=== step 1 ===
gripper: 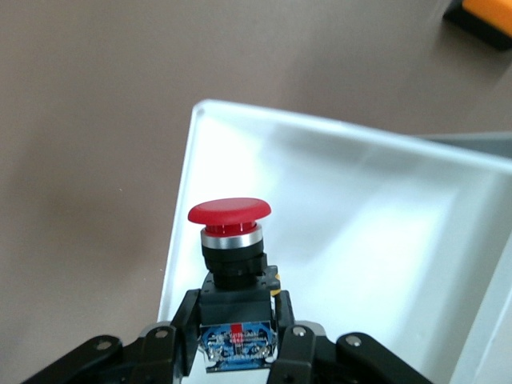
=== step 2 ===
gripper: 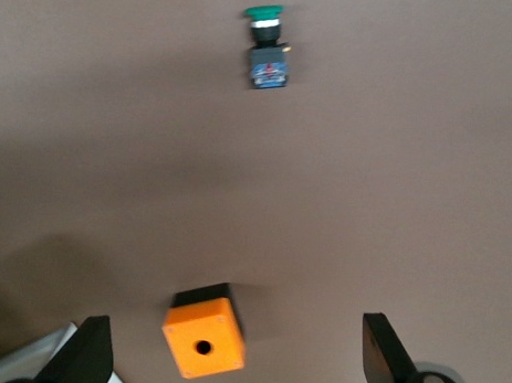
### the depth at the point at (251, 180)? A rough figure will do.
It's 49 centimeters away.

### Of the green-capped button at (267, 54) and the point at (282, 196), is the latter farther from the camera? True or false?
True

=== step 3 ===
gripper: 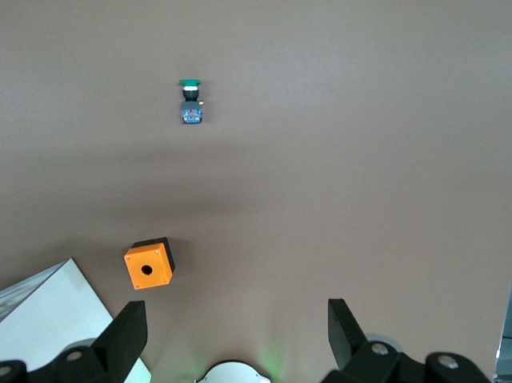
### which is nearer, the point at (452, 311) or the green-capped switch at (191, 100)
The green-capped switch at (191, 100) is in front.

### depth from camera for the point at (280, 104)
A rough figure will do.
Approximately 60 centimeters.

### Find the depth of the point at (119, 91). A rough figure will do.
Roughly 58 centimeters.

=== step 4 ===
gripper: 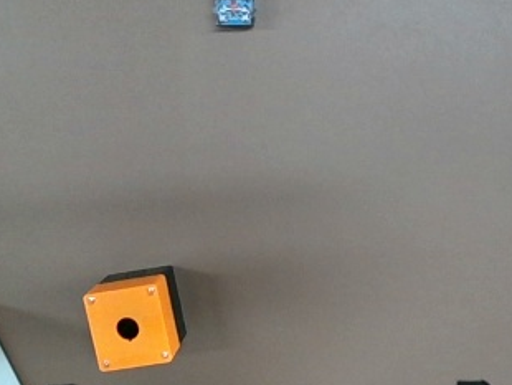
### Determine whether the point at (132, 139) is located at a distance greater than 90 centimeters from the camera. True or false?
False

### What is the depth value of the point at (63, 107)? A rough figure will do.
Estimated at 66 centimeters.

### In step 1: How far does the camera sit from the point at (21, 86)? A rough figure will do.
It's about 34 centimeters away.

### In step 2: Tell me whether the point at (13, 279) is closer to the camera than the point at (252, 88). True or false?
False

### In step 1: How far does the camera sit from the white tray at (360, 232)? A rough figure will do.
Maybe 28 centimeters.

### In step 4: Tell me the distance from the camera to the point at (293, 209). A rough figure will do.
Its depth is about 65 centimeters.

